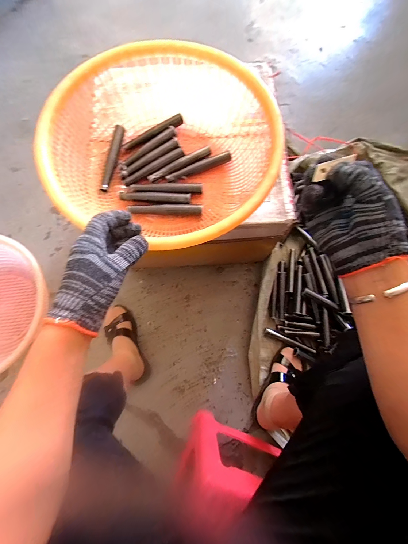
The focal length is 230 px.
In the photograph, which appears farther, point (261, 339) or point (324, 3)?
point (324, 3)

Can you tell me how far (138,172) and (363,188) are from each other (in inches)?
16.36

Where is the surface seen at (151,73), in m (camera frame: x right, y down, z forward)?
(-0.107, -0.402, 0.460)

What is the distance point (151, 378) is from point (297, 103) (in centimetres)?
115.3

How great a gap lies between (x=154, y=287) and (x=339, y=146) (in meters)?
0.792

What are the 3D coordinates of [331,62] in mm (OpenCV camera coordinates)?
(520, -851, 922)

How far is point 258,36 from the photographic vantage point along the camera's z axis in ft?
3.217

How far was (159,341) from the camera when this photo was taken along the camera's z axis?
27.82 inches

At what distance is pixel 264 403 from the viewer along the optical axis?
588 millimetres

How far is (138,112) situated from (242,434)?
0.817 metres

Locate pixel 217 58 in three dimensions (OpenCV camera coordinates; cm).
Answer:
(2.4, -39.0, 41.5)

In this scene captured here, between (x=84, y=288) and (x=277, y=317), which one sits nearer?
(x=84, y=288)

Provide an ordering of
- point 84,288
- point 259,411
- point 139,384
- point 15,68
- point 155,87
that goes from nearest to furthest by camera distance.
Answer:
point 84,288
point 155,87
point 259,411
point 139,384
point 15,68

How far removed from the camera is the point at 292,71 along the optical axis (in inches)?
36.37

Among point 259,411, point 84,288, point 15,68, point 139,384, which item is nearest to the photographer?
point 84,288

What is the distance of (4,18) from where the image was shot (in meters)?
0.964

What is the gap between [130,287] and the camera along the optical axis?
74.7cm

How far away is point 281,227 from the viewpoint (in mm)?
490

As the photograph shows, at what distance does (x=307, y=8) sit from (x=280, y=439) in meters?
1.662

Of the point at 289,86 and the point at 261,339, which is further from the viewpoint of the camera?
the point at 289,86

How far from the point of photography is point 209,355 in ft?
2.303

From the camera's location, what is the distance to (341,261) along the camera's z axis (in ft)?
0.821

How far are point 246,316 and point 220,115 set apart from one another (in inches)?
21.43
